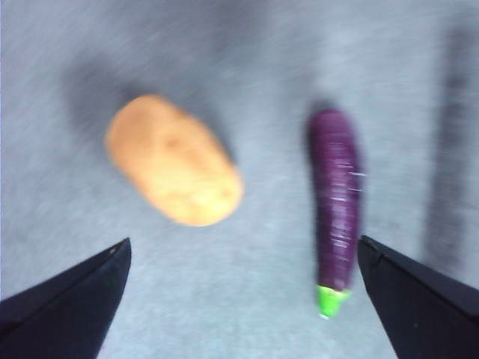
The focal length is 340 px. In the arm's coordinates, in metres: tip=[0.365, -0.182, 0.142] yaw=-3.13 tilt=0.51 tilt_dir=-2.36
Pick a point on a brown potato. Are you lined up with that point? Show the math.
Brown potato: pixel (174, 158)
Spot straight below the gripper: (193, 222)
Gap right in the picture ≈ -0.015 m
Gap up in the picture ≈ 0.039 m
Picture right, in the arm's axes = (cos(yaw), sin(yaw)) = (cos(-3.13), sin(-3.13)) = (-1.000, -0.012)
Picture up, in the arm's axes = (-sin(yaw), cos(yaw)) = (0.012, -1.000)
Move = gap right × picture right + gap up × picture up = -0.015 × (-1.000, -0.012) + 0.039 × (0.012, -1.000) = (0.015, -0.039) m
Target = tip + move = (0.365, -0.182) + (0.015, -0.039) = (0.380, -0.221) m
Distance to move = √(0.015² + (-0.039)²) = 0.042 m
Lined up (within 0.02 m)? 0.042 ≥ 0.02, so no
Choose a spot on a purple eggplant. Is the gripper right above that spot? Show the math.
Purple eggplant: pixel (337, 203)
Spot straight below the gripper: (193, 222)
Gap right in the picture ≈ 0.115 m
Gap up in the picture ≈ 0.008 m
Picture right, in the arm's axes = (cos(yaw), sin(yaw)) = (cos(-3.13), sin(-3.13)) = (-1.000, -0.012)
Picture up, in the arm's axes = (-sin(yaw), cos(yaw)) = (0.012, -1.000)
Move = gap right × picture right + gap up × picture up = 0.115 × (-1.000, -0.012) + 0.008 × (0.012, -1.000) = (-0.115, -0.009) m
Target = tip + move = (0.365, -0.182) + (-0.115, -0.009) = (0.250, -0.191) m
Distance to move = √((-0.115)² + (-0.009)²) = 0.115 m
Lined up (within 0.02 m)? 0.115 ≥ 0.02, so no
